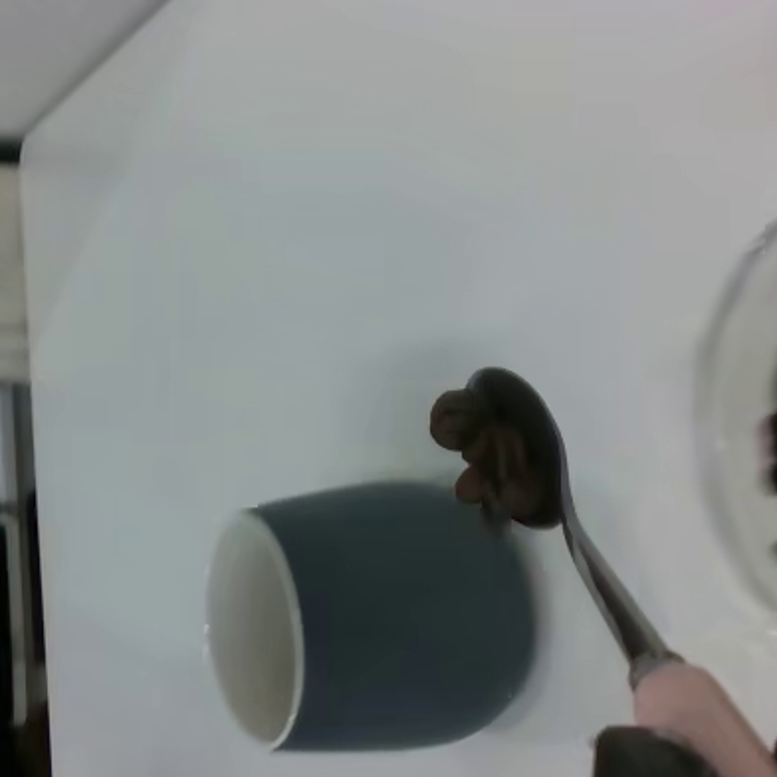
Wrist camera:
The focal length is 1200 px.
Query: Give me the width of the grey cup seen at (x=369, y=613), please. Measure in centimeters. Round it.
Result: about 11cm
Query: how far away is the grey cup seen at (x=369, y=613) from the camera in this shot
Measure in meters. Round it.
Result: about 0.36m
